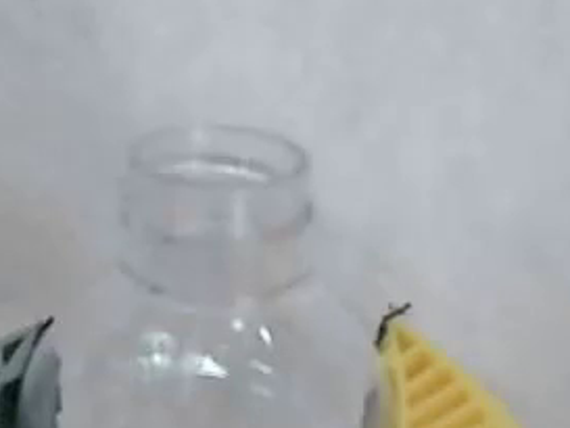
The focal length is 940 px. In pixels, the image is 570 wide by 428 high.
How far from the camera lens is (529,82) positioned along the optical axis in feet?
0.464

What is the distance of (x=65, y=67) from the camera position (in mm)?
142

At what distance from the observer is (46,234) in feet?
0.478

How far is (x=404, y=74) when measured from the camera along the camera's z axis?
0.142 m

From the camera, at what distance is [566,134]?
0.142 meters

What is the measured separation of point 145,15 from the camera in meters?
0.141

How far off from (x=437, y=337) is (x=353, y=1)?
0.052 m

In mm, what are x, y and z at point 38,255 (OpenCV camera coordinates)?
(-39, 7, 146)

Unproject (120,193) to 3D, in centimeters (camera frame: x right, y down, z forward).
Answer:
(-2.6, -0.3, 14.5)

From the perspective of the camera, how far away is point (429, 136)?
14.3cm

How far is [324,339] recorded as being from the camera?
0.476ft

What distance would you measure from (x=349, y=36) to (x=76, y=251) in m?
0.053

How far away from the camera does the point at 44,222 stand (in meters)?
0.146

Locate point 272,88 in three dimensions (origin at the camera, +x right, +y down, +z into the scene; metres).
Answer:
(-0.002, -0.019, 0.142)

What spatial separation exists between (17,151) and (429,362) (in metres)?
0.069
